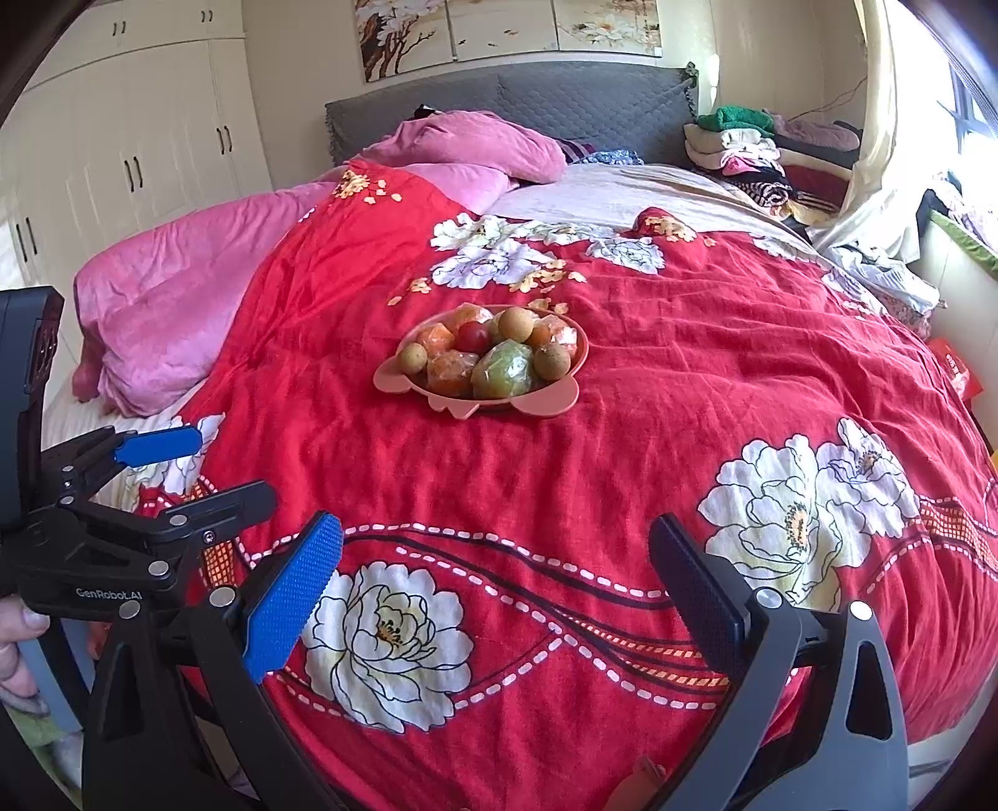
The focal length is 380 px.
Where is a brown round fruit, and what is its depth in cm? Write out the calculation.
Location: (552, 362)
Edges: (543, 344), (560, 379)
Apparent span = √((560 - 543)² + (379 - 344)²) = 39 px
Actual span ≈ 2.6 cm
Depth = focal length · actual span / apparent span = 380 · 2.6 / 39 = 25.3 cm
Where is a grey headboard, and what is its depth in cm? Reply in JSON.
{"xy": [611, 105], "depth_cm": 144.8}
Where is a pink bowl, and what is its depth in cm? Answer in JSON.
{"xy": [556, 398], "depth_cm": 24.9}
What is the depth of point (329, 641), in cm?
15.6
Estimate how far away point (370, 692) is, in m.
0.139
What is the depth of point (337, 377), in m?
0.322
